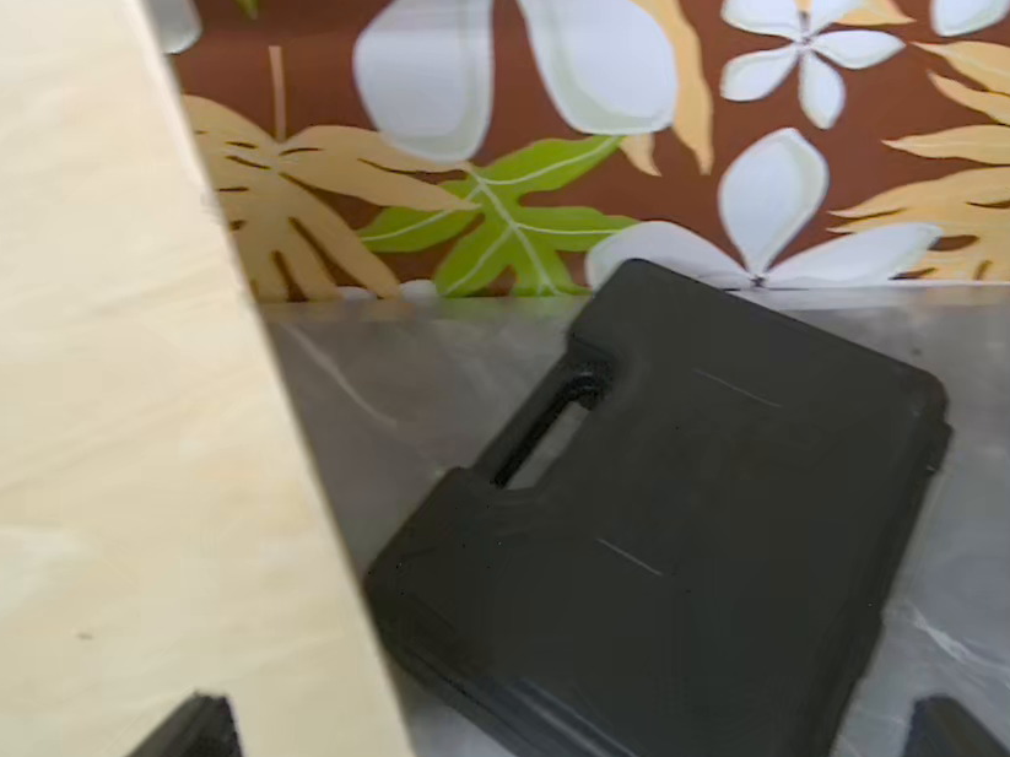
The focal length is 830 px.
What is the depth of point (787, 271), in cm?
56.5
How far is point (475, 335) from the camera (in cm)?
53.7
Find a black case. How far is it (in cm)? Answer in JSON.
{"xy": [642, 607], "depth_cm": 33.0}
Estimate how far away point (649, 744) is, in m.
0.29
